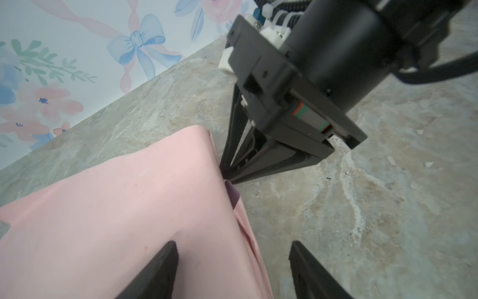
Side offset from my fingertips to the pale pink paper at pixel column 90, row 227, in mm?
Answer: 110 to the left
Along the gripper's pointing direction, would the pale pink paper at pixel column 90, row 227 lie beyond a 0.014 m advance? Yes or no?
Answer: Yes
